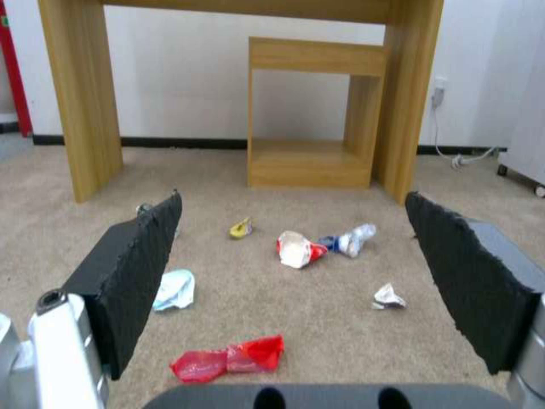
Query: dist the surface at (321, 304) to the surface at (453, 189) in millimeters? Format: JSON
Result: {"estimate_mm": 1058}
Query: Give the range difference of the surface at (469, 202) relative to the surface at (402, 243). Give it in millimeters. Format: JSON
Result: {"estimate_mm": 304}
Query: Depth of the red wrapper at pixel (227, 358) from the viewer in millimeters? Format: JSON
Result: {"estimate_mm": 535}
